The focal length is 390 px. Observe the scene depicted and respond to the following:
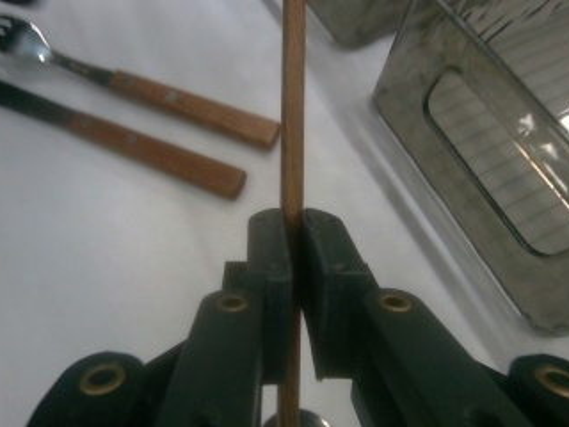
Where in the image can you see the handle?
[290,107]

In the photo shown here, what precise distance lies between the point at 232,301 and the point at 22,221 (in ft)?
0.540

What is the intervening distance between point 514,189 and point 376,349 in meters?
0.169

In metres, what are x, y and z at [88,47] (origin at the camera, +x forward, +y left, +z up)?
(0.222, 0.117, 0.099)

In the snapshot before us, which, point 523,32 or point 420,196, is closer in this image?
point 420,196

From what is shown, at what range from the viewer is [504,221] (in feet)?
0.550

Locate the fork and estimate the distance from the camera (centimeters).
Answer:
(15, 41), 20.3 centimeters

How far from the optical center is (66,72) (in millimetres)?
214

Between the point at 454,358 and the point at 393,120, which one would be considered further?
the point at 393,120

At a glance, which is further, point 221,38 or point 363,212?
point 221,38

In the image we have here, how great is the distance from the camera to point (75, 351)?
162 mm

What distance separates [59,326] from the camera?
0.165m

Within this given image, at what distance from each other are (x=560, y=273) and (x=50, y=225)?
0.221m

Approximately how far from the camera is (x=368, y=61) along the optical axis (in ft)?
0.764

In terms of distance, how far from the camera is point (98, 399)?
0.164 ft

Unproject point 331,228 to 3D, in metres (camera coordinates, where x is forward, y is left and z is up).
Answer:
(0.088, -0.010, -0.003)

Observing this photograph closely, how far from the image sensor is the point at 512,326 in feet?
0.600

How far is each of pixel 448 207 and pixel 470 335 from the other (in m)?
0.060

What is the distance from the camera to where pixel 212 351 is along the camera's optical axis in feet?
0.183
